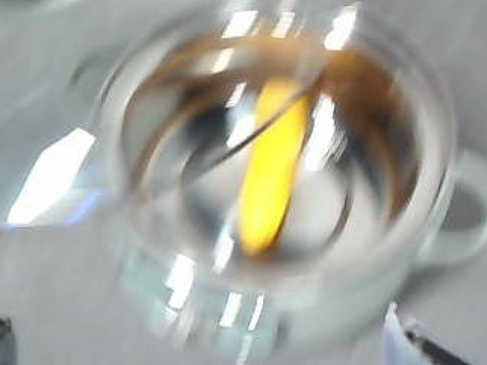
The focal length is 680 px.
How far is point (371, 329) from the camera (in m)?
0.52
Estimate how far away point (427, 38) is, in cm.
64.1
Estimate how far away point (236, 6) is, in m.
0.51
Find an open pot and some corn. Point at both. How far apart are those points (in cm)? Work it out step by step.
Open pot: at (289, 187), depth ≈ 49.8 cm
Corn: at (269, 164), depth ≈ 49.1 cm
Gap across the image ≈ 2.2 cm
Depth gap = 49.8 − 49.1 = 0.7 cm
Distance = √(gap across the image² + depth gap²) = √(2.2² + 0.7²) = 2.3 cm
